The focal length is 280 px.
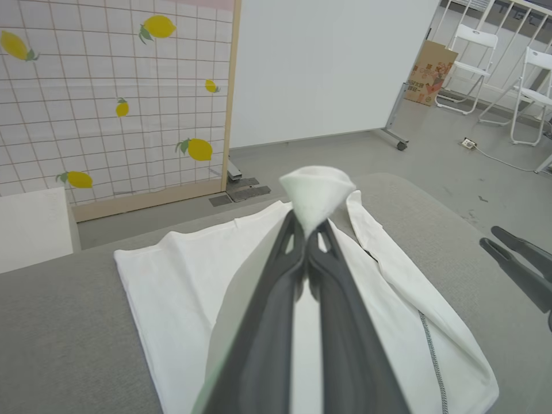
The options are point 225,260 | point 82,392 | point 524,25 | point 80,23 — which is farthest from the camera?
point 524,25

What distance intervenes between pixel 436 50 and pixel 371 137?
1.25m

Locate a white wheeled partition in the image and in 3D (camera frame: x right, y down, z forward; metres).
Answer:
[331, 64], at (0.243, -0.628, 1.193)

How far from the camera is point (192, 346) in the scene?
32.9 cm

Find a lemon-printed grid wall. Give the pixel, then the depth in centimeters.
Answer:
(72, 98), 66.6 centimeters

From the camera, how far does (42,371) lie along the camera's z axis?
0.29 meters

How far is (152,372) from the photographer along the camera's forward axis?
304mm

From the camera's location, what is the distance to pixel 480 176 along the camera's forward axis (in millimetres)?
1676

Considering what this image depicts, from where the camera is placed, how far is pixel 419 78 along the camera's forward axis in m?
2.39

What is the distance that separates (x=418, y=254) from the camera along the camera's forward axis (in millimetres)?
507

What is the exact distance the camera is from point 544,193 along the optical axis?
1.66 meters

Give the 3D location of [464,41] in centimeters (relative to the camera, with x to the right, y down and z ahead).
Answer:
(185.0, -163.5, 253.7)

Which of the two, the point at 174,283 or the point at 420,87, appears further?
the point at 420,87

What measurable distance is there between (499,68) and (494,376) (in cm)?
342.1

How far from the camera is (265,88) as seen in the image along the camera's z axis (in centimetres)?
110.5

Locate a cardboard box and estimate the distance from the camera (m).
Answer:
(432,72), 2.338 m

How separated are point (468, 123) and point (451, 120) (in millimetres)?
212

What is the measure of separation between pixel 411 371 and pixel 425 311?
0.10 metres

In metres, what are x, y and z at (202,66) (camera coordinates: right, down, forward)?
(-0.201, -0.386, 0.770)

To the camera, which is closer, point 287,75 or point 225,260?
point 225,260
